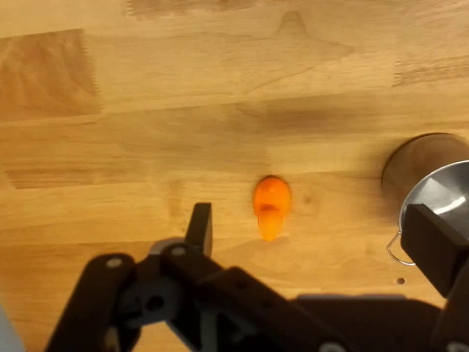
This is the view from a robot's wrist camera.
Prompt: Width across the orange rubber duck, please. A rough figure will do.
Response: Approx. 0.03 meters.

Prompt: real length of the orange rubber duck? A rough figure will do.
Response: Approx. 0.06 meters.

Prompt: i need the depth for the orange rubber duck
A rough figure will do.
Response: Approx. 0.34 meters.

